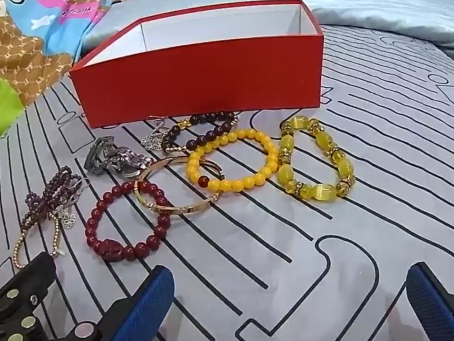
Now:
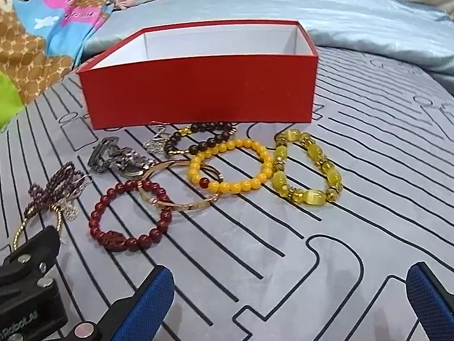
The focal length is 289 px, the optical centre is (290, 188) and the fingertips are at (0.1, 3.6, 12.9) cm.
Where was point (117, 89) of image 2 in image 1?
[113, 84]
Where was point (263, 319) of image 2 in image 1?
[269, 334]
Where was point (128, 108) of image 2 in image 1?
[126, 104]
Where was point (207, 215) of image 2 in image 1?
[208, 217]
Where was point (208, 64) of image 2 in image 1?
[208, 51]
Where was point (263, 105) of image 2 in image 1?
[268, 90]
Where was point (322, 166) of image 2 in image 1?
[333, 156]
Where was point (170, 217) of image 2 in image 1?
[169, 221]
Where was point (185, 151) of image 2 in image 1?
[183, 147]
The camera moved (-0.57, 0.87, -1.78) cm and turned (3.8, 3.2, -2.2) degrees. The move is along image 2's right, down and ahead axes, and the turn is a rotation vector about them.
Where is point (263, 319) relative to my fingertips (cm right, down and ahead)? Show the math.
Same point in image 1: (269, 334)
Lens distortion: large, but it has little effect on this depth
Without the rotation = (269, 334) rotated by (-3.8, -3.2, 2.2) degrees = (245, 359)
Parallax in y = 359 - 319 = 40 px
Pixels from centre = 359 - 188 = 171 px
Depth = (focal length × move down - pixels from centre × move ahead) / parallax = (289 × 0.87 - 171 × (-1.78)) / 40 = (251.43 - (-304.38)) / 40 = 555.81 / 40 = 13.9 cm
Right of the camera ≈ -1.4 cm
Down from the camera ≈ 6.8 cm
From the fingertips = (right, down, depth) - fingertips = (-1.4, 6.8, 13.9) - (0.1, 3.6, 12.9) = (-1.5, 3.2, 1.0) cm
Between the fingers? no
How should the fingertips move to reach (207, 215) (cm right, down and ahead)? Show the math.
Same point in image 1: (208, 217)
Lens distortion: small
Without the rotation = (208, 217) rotated by (-3.8, -3.2, 2.2) degrees = (188, 234)
Parallax in x = 188 - 207 = -19 px
Pixels from centre = 188 - 290 = -102 px
Depth = (focal length × move right - pixels from centre × move ahead) / parallax = (289 × (-0.57) - (-102) × (-1.78)) / (-19) = (-164.73 - 181.56) / (-19) = -346.29 / (-19) = 18.2 cm
Right of the camera ≈ -5.4 cm
Down from the camera ≈ 1.8 cm
From the fingertips = (right, down, depth) - fingertips = (-5.4, 1.8, 18.2) - (0.1, 3.6, 12.9) = (-5.5, -1.8, 5.3) cm
Between the fingers? no
